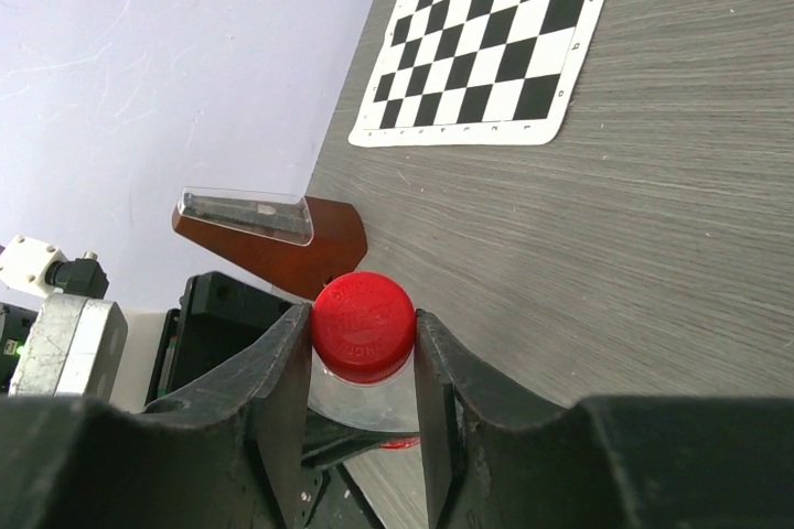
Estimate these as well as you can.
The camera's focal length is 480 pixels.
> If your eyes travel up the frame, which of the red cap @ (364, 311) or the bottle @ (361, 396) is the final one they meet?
The red cap.
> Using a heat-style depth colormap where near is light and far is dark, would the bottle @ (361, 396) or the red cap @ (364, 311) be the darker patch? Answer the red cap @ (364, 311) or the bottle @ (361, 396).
The bottle.
